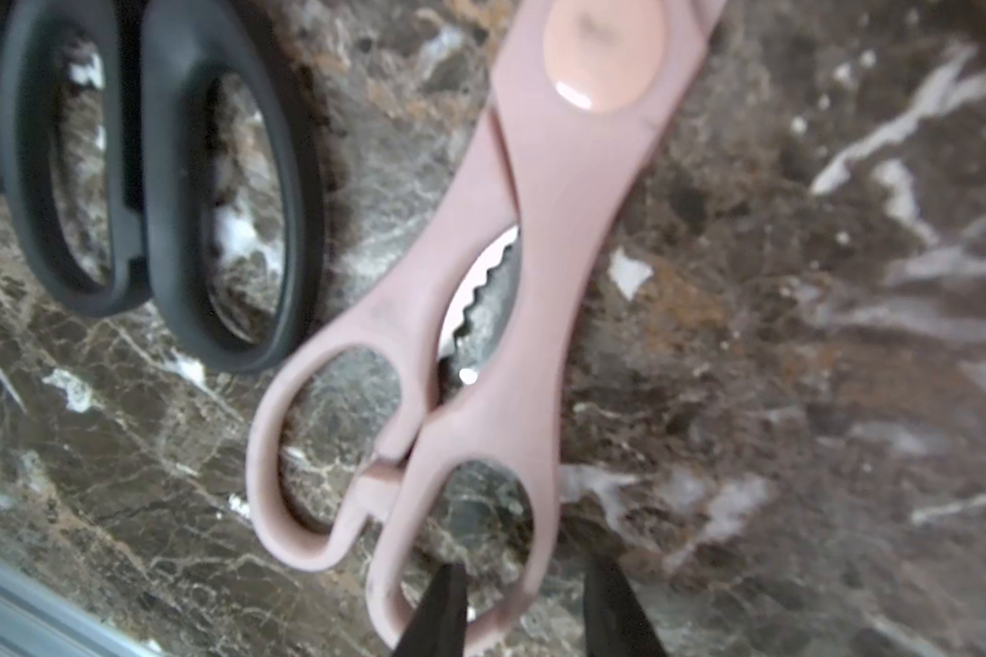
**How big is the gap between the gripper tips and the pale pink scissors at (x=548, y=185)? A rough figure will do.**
The fingertips are 7 centimeters from the pale pink scissors at (x=548, y=185).

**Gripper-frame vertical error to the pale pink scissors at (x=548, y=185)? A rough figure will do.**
The TCP, moving up or down in the tool frame to center on the pale pink scissors at (x=548, y=185), needs to go 7 centimeters up.

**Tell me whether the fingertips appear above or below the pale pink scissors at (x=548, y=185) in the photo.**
The fingertips appear below the pale pink scissors at (x=548, y=185) in the photo.

